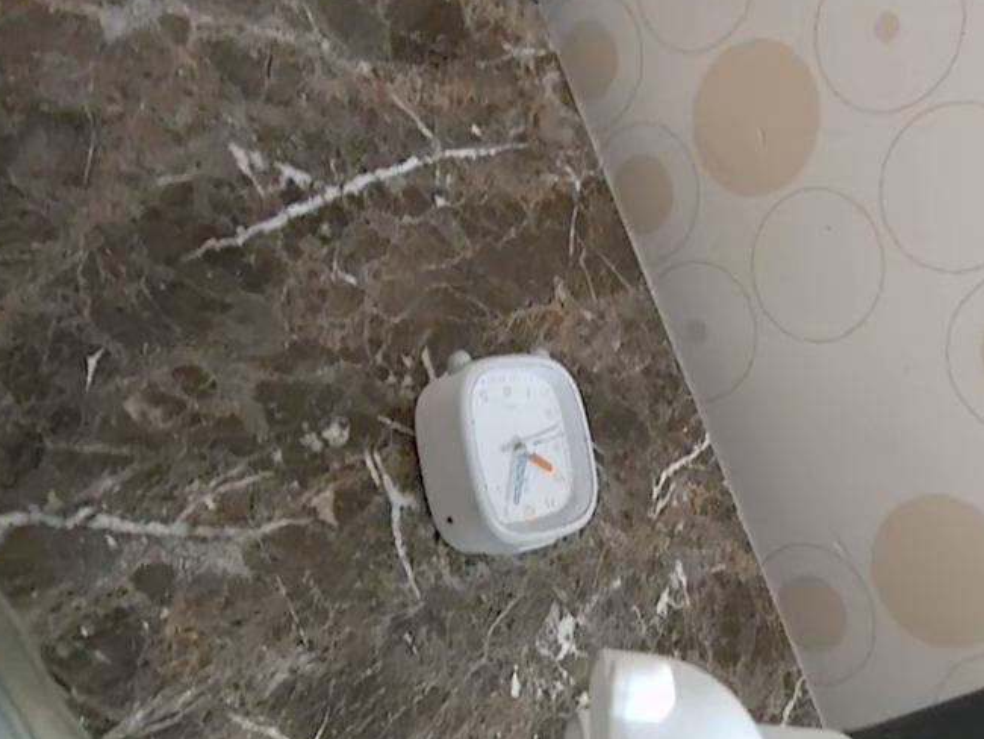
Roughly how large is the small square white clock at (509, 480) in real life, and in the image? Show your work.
True size ≈ 9.3 cm
Opposite edges: (490, 356), (521, 553)
Apparent size = √((521 − 490)² + (553 − 356)²) = 199 px
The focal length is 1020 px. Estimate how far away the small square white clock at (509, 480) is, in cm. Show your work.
Distance = focal length × true size / apparent size = 1020 × 9.3 / 199 = 47.7 cm
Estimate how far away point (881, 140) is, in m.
0.698
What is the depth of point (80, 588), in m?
0.372
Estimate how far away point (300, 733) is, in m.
0.417
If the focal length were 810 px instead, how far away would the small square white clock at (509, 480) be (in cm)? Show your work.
Distance = focal length × true size / apparent size = 810 × 9.3 / 199 = 37.9 cm
